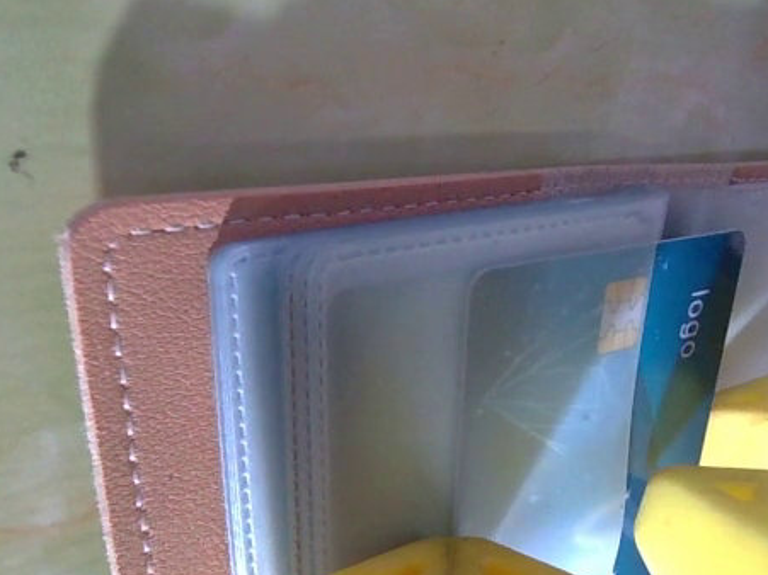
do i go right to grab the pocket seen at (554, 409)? Yes.
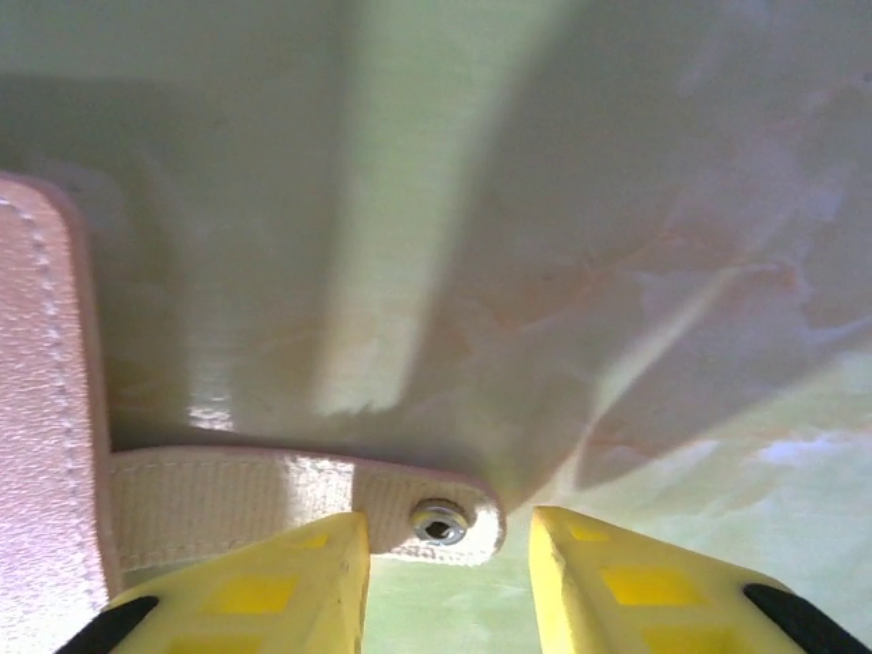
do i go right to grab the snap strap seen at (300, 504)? No.
